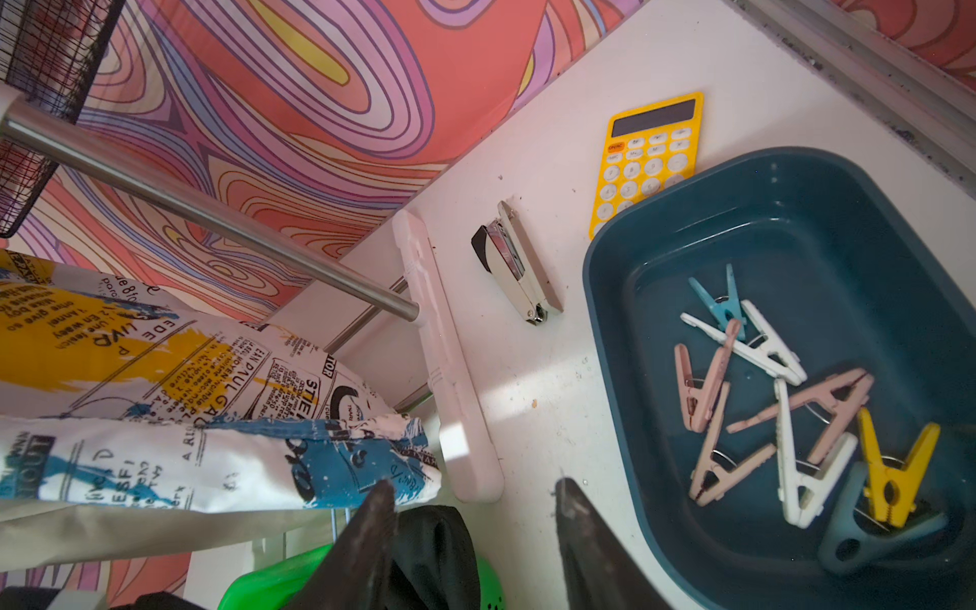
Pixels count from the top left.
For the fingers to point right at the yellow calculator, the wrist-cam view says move up.
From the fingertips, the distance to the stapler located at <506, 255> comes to thirty-two centimetres.
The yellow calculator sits thirty-four centimetres from the camera.
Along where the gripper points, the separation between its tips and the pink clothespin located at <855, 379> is ten centimetres.
